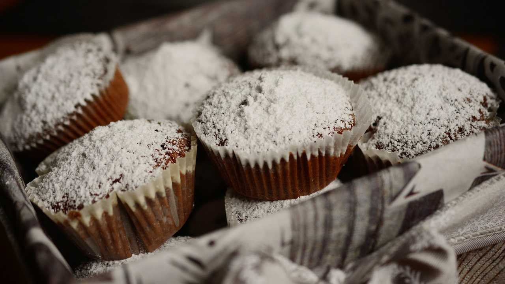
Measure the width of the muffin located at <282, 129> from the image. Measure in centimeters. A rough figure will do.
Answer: About 7 centimeters.
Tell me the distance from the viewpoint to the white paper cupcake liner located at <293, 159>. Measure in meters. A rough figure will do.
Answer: About 0.20 meters.
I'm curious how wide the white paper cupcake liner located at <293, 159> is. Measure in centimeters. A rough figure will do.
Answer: About 6 centimeters.
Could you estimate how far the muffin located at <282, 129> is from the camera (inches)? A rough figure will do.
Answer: About 8 inches.
